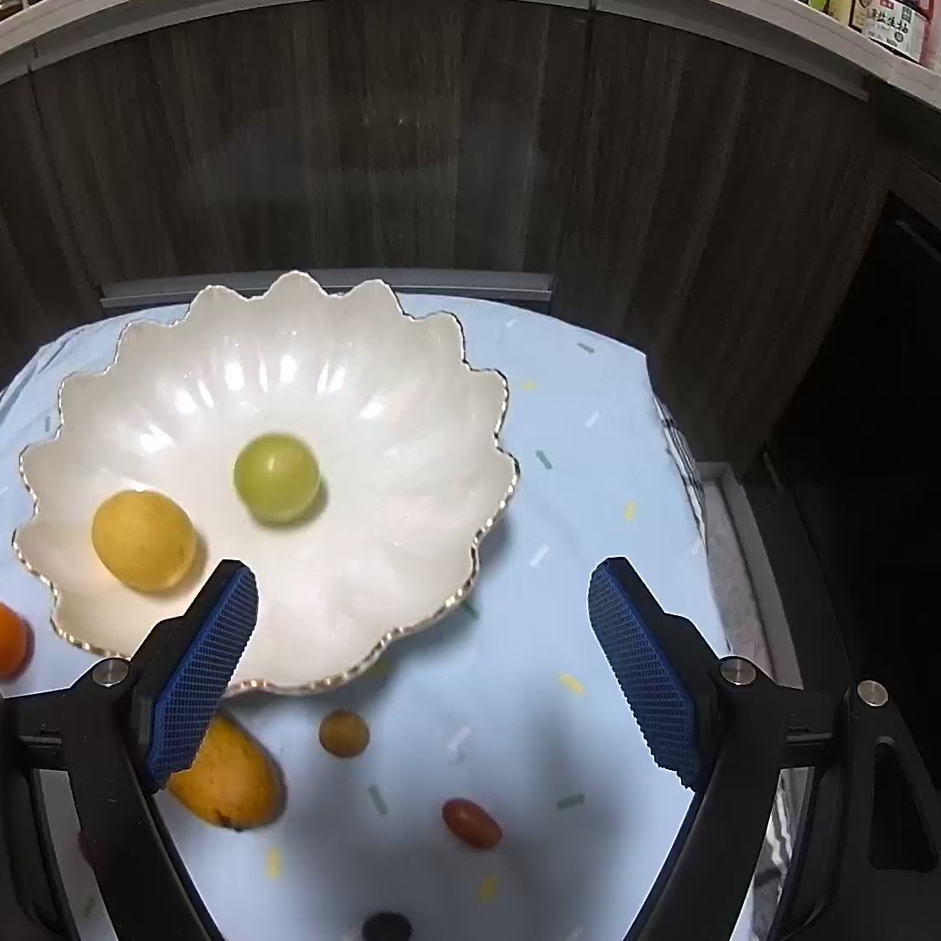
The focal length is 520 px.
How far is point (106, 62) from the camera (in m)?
0.365
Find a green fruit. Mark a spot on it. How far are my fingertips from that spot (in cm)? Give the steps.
Where the fingertips would meet: pixel (426, 566), depth ≈ 12.9 cm
Green fruit: pixel (276, 473), depth ≈ 27.2 cm
Ahead = object depth - fingertip depth = 27.2 - 12.9 = 14.3 cm
Right of the fingertips ≈ -8.0 cm
Down from the fingertips ≈ -0.9 cm
Distance = sqrt(ahead^2 + right^2 + down^2) = sqrt(14.3^2 + (-8.0)^2 + (-0.9)^2) = 16.4 cm
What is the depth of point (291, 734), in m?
0.212
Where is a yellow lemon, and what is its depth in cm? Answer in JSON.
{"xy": [144, 537], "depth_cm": 22.6}
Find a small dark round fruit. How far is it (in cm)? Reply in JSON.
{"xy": [468, 820], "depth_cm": 17.6}
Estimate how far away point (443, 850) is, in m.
0.174
